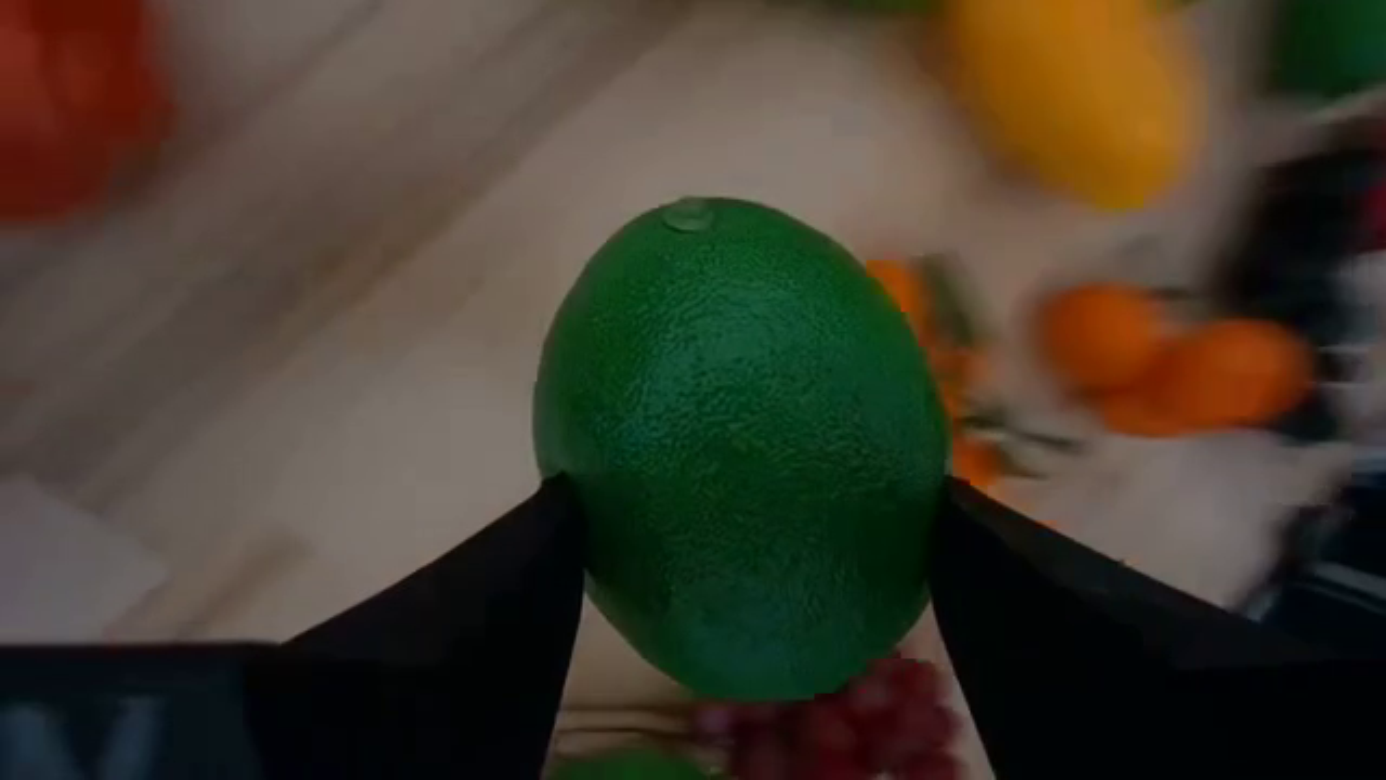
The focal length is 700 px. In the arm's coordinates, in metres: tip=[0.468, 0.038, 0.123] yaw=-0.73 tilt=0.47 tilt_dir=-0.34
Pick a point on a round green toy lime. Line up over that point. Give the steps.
Round green toy lime: pixel (737, 443)
Where the gripper would land: (762, 518)
Error right in the picture ~ -0.011 m
Error up in the picture ~ 0.017 m
Picture right, in the arm's axes = (cos(yaw), sin(yaw)) = (cos(-0.73), sin(-0.73)) = (0.745, -0.667)
Picture up, in the arm's axes = (-sin(yaw), cos(yaw)) = (0.667, 0.745)
Move = error right * picture right + error up * picture up = -0.011 * (0.745, -0.667) + 0.017 * (0.667, 0.745) = (0.003, 0.020) m
New position = tip + move = (0.468, 0.038) + (0.003, 0.020) = (0.471, 0.058) m
Length of the move = sqrt(0.003**2 + 0.020**2) = 0.02022 m
Lined up to begin with (within 0.02 m)? 0.02022 >= 0.02, so no
